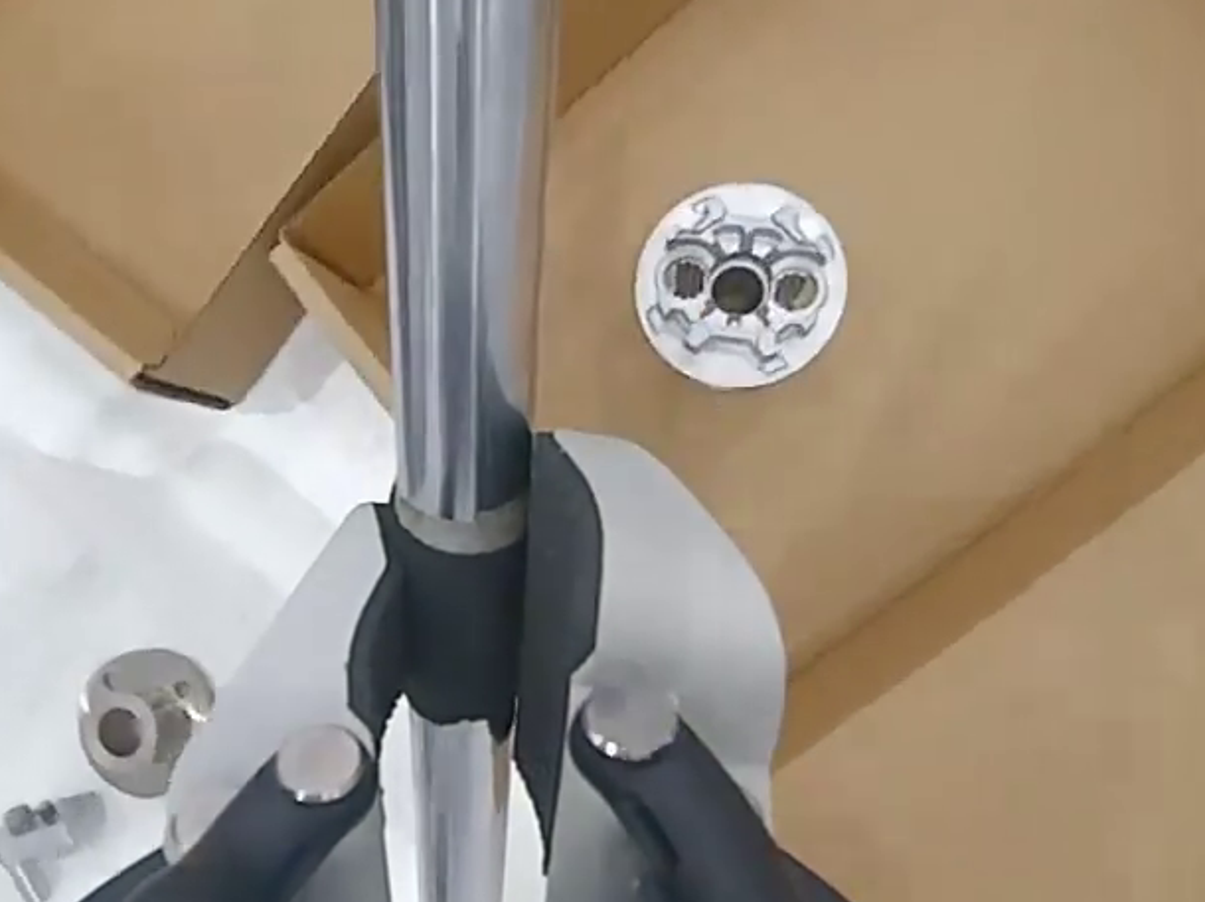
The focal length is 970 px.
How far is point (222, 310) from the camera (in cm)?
31.1
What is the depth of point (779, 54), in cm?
32.9
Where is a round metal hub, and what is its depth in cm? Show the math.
Location: (737, 273)
Edges: (635, 285), (846, 285)
Apparent size = 846 - 635 = 211 px
True size ≈ 6.1 cm
Depth = focal length · true size / apparent size = 970 · 6.1 / 211 = 28.0 cm
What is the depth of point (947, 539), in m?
0.311
